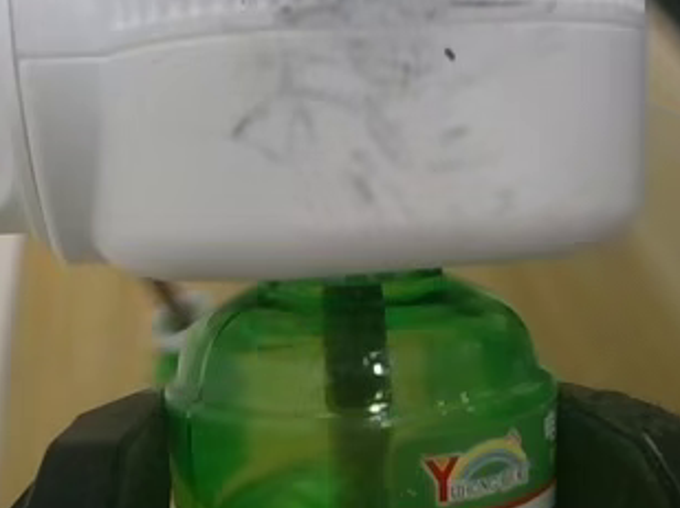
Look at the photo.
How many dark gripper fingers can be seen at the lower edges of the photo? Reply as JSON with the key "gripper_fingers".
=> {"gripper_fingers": 2}
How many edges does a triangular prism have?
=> Nine edges
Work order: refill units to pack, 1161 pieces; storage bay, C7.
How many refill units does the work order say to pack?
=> The work order says to pack 1161 pieces.
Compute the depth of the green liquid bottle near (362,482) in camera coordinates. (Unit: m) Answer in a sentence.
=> Seen from the camera, the green liquid bottle near (362,482) lies at a depth of 0.083 meters.
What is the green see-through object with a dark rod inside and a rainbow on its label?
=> A small bottle with a wick
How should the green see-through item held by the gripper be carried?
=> Upright, with a gentle grip
